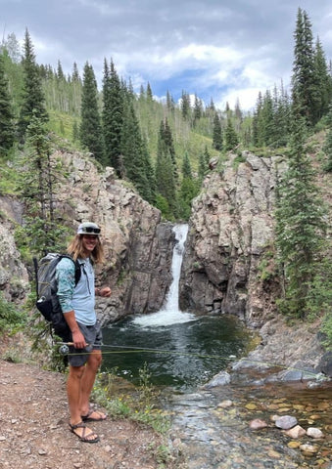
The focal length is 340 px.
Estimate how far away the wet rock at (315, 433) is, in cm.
655.1
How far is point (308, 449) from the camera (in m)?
6.02
